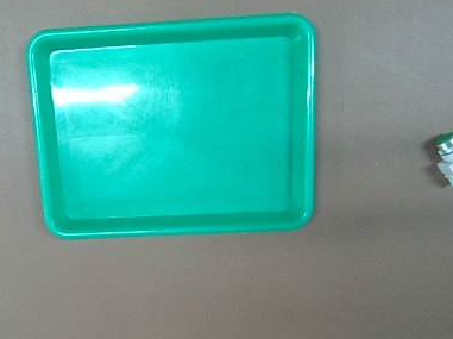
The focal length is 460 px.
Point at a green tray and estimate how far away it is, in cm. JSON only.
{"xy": [176, 126], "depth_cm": 57.6}
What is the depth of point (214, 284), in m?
0.621
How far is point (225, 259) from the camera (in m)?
0.613
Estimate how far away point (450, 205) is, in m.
0.586
